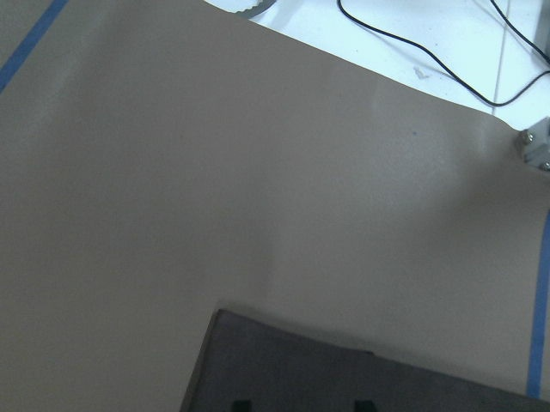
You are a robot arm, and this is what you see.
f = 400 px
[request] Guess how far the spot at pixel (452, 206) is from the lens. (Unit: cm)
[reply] About 29.3 cm
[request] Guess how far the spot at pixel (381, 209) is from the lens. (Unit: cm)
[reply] About 28.1 cm
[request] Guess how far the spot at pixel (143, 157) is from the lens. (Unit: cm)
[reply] About 26.1 cm
